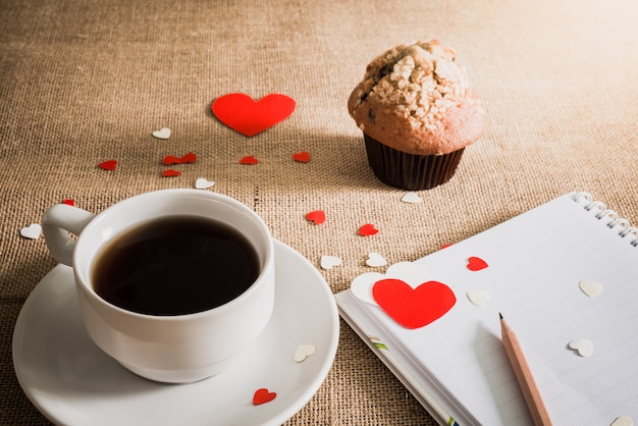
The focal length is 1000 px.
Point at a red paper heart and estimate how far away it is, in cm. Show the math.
Location: (413, 301)
Edges: (372, 296), (454, 305)
Apparent span = √((454 - 372)² + (305 - 296)²) = 82 px
Physical span ≈ 3.9 cm
Distance = focal length · physical span / apparent span = 1000 · 3.9 / 82 = 47.6 cm
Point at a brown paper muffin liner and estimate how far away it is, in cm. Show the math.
Location: (410, 166)
Edges: (368, 160), (454, 173)
Apparent span = √((454 - 368)² + (173 - 160)²) = 87 px
Physical span ≈ 4.7 cm
Distance = focal length · physical span / apparent span = 1000 · 4.7 / 87 = 54.0 cm
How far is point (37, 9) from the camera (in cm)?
70.4
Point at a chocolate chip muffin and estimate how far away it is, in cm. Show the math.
Location: (416, 114)
Edges: (416, 42), (416, 190)
Apparent span = 190 - 42 = 148 px
Physical span ≈ 7.9 cm
Distance = focal length · physical span / apparent span = 1000 · 7.9 / 148 = 53.4 cm
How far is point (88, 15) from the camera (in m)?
0.698
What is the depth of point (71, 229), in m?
0.420
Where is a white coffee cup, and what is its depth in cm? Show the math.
Location: (154, 331)
Edges: (44, 215), (254, 339)
Apparent span = √((254 - 44)² + (339 - 215)²) = 244 px
Physical span ≈ 9.8 cm
Distance = focal length · physical span / apparent span = 1000 · 9.8 / 244 = 40.2 cm
